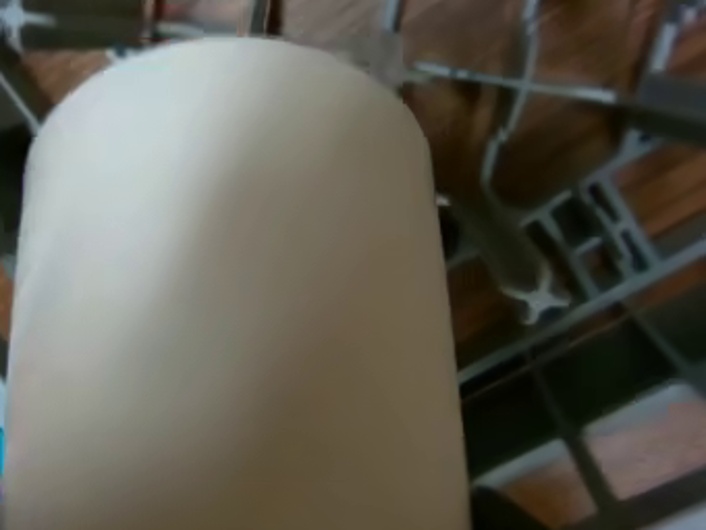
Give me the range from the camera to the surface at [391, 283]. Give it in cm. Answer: about 8.7cm
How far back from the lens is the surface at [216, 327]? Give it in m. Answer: about 0.073m
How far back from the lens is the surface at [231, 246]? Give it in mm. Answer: about 76mm
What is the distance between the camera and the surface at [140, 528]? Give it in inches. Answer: about 2.6in
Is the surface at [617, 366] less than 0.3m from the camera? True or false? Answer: true
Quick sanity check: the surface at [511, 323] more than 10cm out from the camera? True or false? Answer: true
